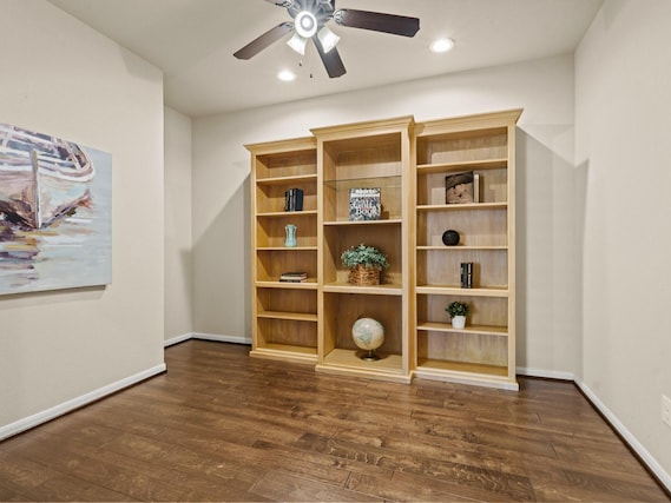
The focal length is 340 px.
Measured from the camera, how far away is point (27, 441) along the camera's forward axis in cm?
202

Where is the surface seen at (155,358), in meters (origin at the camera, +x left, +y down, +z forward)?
(1.62, 0.96, 3.07)

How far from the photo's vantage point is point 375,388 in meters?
2.80

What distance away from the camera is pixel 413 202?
299 cm

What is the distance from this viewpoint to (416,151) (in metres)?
3.14

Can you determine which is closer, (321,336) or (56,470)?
(56,470)

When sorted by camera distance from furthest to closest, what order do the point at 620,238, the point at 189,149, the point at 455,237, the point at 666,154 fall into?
the point at 189,149 > the point at 455,237 > the point at 620,238 > the point at 666,154

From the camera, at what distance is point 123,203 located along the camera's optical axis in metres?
2.77

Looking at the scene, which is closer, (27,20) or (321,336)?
(27,20)

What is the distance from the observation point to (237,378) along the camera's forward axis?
2981 millimetres

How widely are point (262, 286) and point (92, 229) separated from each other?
163 centimetres

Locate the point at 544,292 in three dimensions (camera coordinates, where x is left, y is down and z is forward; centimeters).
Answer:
(-181, 36, 294)

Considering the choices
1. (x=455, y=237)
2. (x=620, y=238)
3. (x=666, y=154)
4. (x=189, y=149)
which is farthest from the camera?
(x=189, y=149)

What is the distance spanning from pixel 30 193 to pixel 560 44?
3976 mm

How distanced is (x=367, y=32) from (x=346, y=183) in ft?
4.27

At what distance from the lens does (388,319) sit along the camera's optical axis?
3372 millimetres

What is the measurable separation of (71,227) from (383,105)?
9.42 feet

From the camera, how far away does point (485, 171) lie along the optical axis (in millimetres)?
3029

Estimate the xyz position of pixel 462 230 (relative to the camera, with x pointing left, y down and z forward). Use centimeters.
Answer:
(-116, -19, 310)

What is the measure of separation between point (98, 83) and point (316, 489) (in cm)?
307

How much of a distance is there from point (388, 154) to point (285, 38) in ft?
4.40

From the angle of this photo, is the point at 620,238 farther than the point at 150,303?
No

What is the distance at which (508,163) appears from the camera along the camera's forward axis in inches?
107
